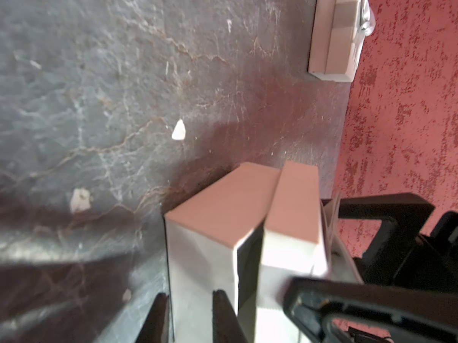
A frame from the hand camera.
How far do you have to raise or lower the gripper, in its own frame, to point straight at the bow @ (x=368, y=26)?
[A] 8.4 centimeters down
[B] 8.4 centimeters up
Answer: B
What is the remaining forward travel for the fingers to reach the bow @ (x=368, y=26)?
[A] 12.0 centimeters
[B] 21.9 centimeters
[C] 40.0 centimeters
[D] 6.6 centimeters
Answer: B
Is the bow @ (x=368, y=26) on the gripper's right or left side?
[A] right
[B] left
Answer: A
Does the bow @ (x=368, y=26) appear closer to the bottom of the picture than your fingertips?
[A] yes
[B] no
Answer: B
